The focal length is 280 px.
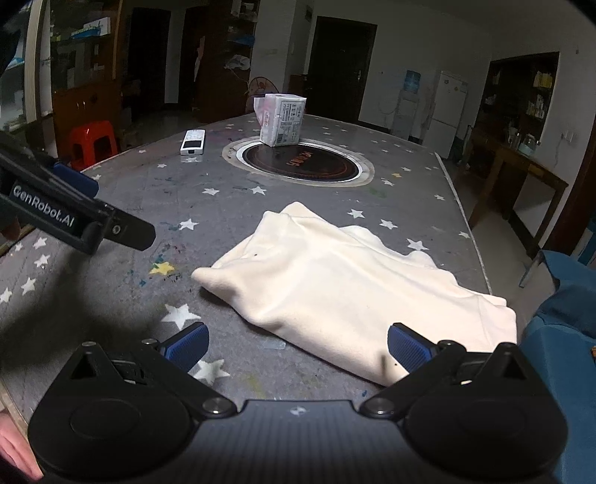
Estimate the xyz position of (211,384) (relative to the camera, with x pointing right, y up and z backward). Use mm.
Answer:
(-57, -83, -161)

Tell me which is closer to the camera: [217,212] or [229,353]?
[229,353]

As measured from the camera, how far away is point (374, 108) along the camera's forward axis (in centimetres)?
416.5

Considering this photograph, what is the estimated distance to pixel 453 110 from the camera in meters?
3.37

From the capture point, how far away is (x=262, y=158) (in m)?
0.52

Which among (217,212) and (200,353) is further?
(217,212)

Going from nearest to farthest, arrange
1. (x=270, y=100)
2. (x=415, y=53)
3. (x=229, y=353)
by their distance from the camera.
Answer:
(x=229, y=353), (x=270, y=100), (x=415, y=53)

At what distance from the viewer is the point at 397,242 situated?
0.33 metres

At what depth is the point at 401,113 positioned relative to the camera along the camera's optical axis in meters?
3.98

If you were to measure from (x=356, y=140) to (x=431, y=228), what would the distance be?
0.48m

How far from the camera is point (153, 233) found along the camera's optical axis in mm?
161

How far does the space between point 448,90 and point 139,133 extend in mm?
4190

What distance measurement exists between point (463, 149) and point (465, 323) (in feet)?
15.68

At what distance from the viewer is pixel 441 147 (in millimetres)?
3789

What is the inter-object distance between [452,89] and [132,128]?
4.29 meters

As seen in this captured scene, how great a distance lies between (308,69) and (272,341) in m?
5.11

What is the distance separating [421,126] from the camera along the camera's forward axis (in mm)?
3943

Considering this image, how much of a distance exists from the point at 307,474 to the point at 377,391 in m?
0.16

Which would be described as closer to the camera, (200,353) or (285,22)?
(200,353)

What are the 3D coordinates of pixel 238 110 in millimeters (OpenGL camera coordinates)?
(-914, 2270, -3779)

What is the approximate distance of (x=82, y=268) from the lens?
0.703ft

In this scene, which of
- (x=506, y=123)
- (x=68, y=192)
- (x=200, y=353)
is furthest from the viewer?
(x=506, y=123)

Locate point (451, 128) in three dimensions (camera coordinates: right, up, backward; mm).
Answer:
(2435, 2048, -3552)
